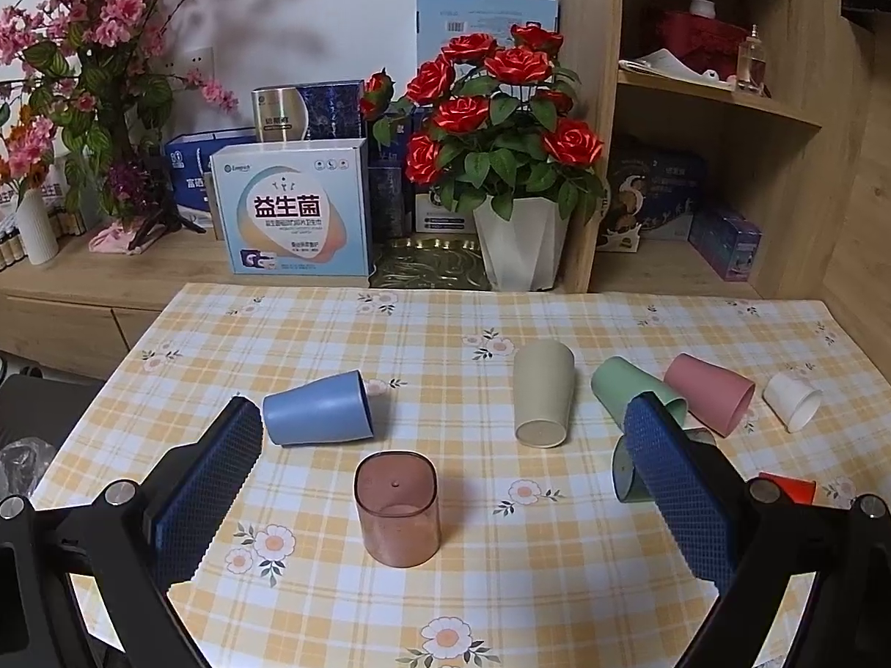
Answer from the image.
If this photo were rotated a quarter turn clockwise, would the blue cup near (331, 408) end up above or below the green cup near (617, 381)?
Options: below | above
above
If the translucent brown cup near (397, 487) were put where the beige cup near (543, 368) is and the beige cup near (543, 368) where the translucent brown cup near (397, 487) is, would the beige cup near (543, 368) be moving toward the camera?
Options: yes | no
yes
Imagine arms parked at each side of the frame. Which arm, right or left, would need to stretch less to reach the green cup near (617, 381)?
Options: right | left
right
